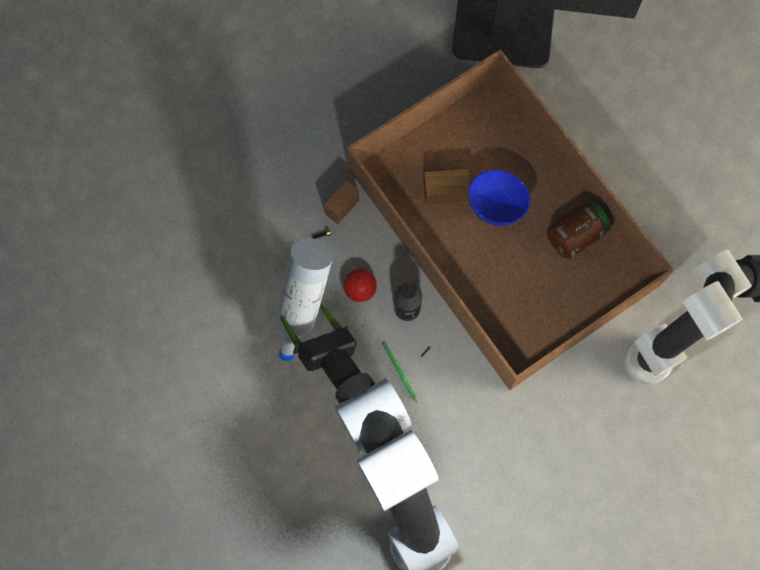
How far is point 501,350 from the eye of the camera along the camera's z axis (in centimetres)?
246.8

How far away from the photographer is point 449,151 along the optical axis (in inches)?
101.82

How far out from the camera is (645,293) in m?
2.447

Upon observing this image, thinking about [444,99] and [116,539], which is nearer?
[116,539]

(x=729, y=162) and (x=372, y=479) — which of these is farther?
(x=729, y=162)

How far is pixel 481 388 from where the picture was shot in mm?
2450

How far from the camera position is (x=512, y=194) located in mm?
2522

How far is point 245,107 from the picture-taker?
102.97 inches

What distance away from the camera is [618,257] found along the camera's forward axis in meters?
2.523

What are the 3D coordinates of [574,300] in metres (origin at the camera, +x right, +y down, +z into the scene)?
(0.415, 0.032, 2.498)

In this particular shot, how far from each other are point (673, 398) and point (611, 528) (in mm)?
300

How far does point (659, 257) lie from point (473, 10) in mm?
723

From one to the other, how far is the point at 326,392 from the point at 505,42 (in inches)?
35.01

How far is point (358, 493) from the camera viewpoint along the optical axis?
2392 mm

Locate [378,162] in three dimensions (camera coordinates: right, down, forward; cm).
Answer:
(-0.2, -27.0, 257.9)

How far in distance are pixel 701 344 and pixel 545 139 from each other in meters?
0.556

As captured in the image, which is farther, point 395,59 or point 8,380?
point 395,59
